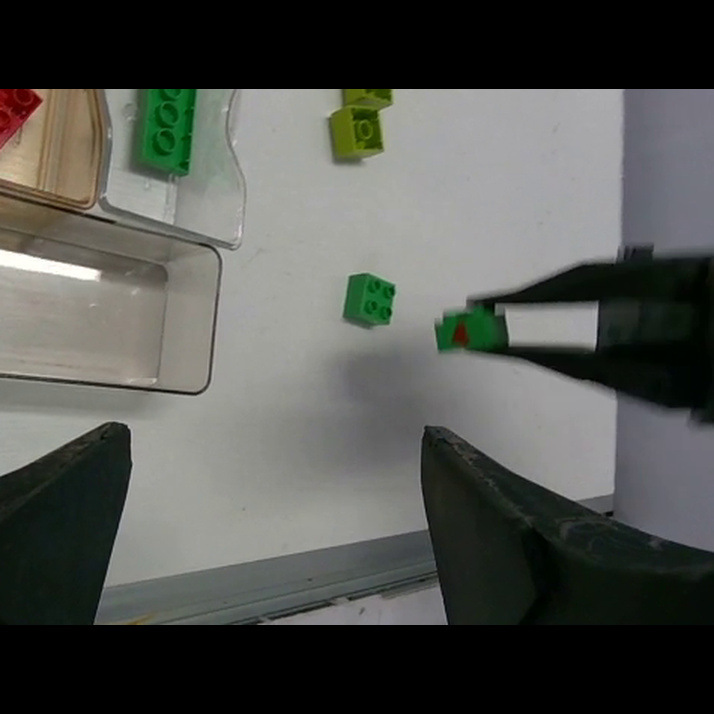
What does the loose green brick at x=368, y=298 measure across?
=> 1.4 inches
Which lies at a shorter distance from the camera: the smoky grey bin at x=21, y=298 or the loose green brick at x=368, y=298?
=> the smoky grey bin
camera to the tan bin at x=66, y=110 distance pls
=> 12.4 inches
